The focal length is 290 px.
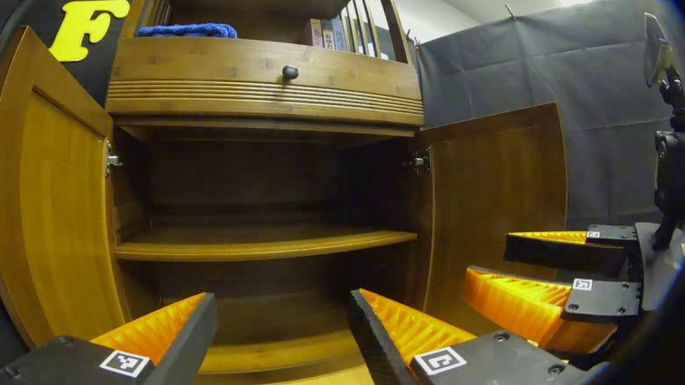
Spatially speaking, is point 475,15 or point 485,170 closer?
point 485,170

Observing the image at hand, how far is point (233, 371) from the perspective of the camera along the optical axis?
0.424 metres

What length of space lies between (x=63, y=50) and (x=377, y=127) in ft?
3.307

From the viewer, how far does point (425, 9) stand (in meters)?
1.594

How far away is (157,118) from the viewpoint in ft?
1.099

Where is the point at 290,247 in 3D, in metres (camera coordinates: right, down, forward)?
(-0.084, 0.107, 0.463)

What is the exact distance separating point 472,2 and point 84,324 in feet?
9.554

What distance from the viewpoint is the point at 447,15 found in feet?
5.623

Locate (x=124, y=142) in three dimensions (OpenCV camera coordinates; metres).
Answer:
(-0.371, -0.091, 0.371)

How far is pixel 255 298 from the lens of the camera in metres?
0.796

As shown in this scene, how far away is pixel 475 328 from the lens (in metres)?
0.409

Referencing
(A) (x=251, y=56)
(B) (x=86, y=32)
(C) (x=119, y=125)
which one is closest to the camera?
(C) (x=119, y=125)

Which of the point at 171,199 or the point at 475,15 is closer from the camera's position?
the point at 171,199

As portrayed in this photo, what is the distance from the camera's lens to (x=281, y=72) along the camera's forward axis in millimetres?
410

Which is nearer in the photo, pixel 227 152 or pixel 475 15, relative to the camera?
pixel 227 152

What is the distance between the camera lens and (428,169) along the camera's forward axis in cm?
52.1

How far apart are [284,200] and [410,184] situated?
1.262 ft

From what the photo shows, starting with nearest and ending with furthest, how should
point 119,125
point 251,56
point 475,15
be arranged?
1. point 119,125
2. point 251,56
3. point 475,15

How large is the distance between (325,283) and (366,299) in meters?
0.807

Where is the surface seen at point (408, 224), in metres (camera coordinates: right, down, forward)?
(0.141, 0.078, 0.587)

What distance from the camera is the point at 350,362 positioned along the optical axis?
21.38 inches

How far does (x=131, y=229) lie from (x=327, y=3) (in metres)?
0.910

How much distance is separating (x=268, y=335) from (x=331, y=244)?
13.84 inches
